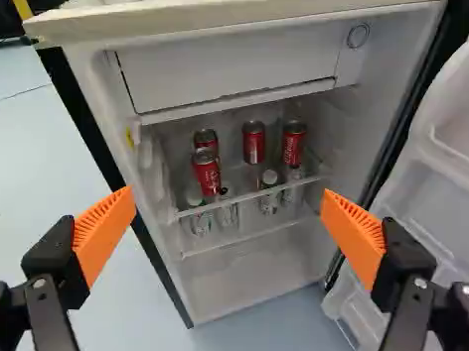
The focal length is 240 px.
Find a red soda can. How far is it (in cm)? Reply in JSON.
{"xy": [205, 158], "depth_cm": 49.6}
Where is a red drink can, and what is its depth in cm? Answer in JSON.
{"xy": [205, 138], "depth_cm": 54.7}
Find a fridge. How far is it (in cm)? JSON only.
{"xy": [407, 75], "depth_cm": 33.2}
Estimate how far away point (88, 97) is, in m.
0.233
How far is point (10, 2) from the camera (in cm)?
305.5
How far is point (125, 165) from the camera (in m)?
0.293
